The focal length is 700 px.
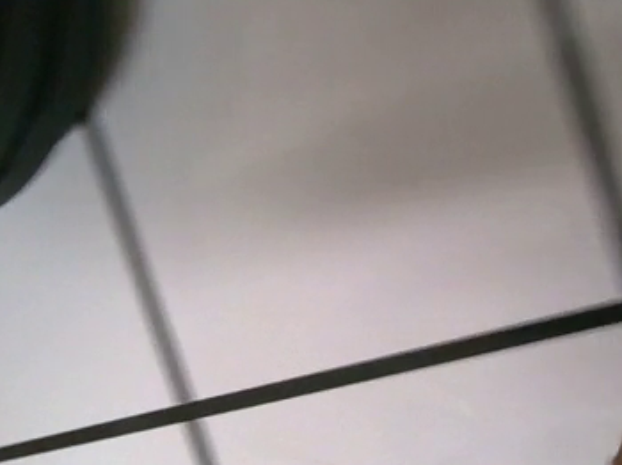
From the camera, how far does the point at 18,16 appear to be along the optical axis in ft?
0.407

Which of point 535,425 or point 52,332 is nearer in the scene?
point 535,425

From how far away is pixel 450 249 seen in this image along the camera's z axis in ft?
0.406

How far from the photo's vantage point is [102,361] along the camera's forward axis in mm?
169

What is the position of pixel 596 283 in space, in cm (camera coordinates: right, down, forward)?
(4.7, 0.8, 11.2)

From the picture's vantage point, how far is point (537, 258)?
0.382 feet

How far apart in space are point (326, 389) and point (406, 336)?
2.2cm

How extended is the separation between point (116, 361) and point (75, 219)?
0.111 feet

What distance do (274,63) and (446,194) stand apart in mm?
42

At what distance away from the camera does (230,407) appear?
15.3 cm

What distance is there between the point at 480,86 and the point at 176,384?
3.64 inches

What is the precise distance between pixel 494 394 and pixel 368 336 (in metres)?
0.026

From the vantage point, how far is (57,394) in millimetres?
178

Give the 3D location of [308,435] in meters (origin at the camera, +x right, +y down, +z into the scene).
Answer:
(0.000, 0.042, 0.144)

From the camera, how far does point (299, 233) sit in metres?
0.139

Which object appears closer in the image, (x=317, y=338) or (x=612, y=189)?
(x=612, y=189)

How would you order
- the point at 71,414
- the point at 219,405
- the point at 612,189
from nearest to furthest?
the point at 612,189 < the point at 219,405 < the point at 71,414

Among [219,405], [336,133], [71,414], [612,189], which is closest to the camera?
[612,189]

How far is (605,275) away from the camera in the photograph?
0.111 metres

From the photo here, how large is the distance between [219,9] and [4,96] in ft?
0.139

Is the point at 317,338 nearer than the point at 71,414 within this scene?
Yes

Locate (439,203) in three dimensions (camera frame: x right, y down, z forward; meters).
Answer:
(0.023, -0.005, 0.124)

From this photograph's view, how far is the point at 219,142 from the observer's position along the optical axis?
14.5cm
